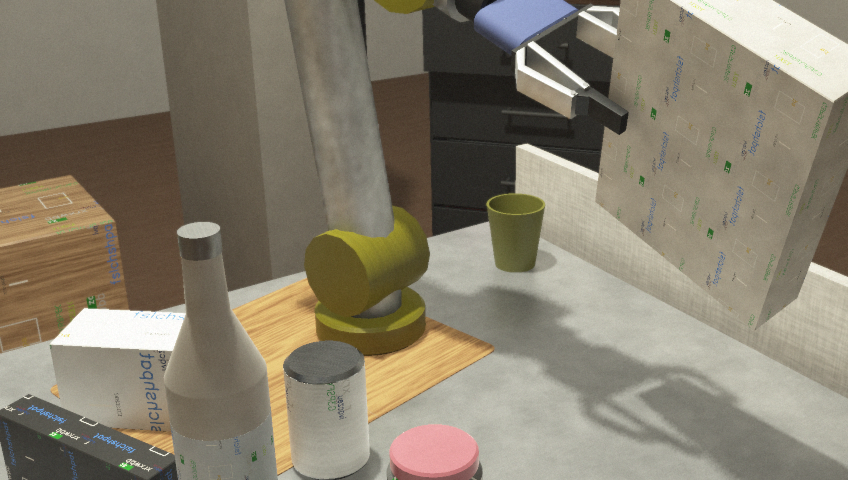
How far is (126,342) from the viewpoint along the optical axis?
100.6 cm

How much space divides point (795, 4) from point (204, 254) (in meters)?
4.353

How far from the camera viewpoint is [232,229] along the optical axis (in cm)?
239.9

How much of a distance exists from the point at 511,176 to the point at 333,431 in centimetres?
153.5

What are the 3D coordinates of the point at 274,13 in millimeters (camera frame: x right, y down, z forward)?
(-296, -449, 2048)

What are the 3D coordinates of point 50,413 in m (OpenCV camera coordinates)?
(-0.332, 0.154, 0.918)

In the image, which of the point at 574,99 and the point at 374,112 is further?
the point at 374,112

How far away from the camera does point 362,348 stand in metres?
1.151

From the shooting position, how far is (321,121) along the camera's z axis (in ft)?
3.598

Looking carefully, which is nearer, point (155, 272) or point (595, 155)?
point (595, 155)

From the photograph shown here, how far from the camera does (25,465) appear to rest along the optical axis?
3.031 feet

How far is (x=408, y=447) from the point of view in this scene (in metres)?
0.755

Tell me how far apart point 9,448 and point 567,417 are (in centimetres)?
52.9

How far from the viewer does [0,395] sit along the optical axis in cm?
110.3

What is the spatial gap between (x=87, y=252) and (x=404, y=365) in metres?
1.285

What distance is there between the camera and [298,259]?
7.438 ft

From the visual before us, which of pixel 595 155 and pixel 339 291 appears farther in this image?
pixel 595 155
